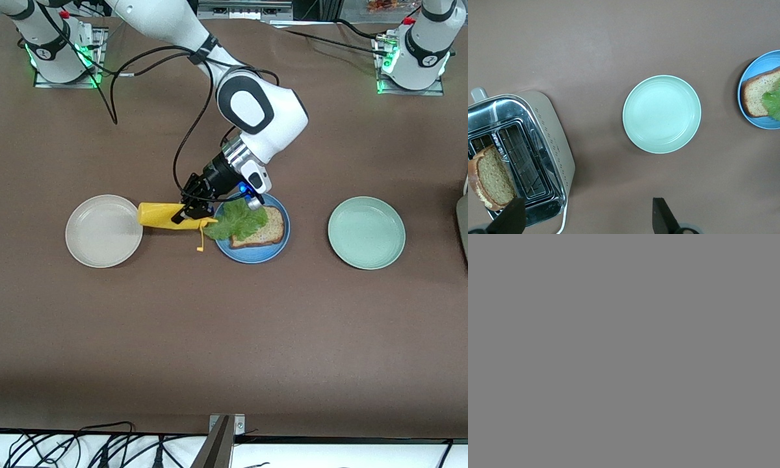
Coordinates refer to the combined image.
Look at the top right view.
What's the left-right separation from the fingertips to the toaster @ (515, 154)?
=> 15.1 centimetres left
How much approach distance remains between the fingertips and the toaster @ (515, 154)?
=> 22.9 centimetres
